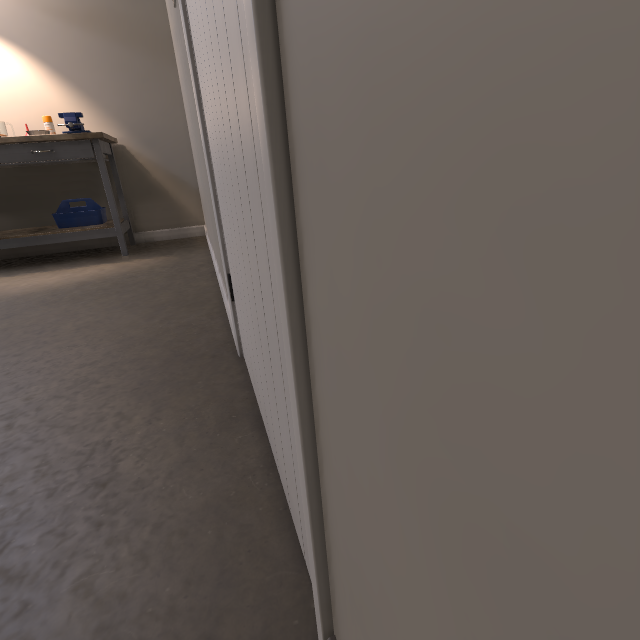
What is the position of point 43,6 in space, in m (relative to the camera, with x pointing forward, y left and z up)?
(2.965, 2.091, 2.371)

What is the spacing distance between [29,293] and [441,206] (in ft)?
9.187

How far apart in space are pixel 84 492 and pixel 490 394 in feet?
3.100

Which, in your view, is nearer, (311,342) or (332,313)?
(332,313)

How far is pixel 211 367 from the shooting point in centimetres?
127.9

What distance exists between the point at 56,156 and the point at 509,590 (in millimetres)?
3546

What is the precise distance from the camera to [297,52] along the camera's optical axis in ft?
0.678

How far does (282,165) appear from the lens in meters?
0.260

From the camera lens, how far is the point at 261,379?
80.7 centimetres

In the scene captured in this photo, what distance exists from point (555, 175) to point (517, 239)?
1.5 cm

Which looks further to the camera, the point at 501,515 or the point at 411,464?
the point at 411,464

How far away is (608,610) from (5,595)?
85.9cm

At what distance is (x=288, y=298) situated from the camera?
0.964 ft

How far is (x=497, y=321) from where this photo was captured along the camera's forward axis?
9.6 centimetres

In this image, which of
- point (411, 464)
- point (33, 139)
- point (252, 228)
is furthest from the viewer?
point (33, 139)

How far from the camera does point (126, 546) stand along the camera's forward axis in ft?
2.245

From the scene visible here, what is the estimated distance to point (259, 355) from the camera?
754 millimetres

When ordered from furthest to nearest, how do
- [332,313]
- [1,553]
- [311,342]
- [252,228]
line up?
[1,553], [252,228], [311,342], [332,313]

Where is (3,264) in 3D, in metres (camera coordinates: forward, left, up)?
(3.202, 2.585, 0.453)

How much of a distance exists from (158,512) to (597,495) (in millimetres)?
832

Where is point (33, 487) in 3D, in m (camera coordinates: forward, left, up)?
(0.833, 0.609, -0.356)

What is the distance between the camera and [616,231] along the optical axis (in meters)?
0.065

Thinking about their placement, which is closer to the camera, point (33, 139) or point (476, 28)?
point (476, 28)
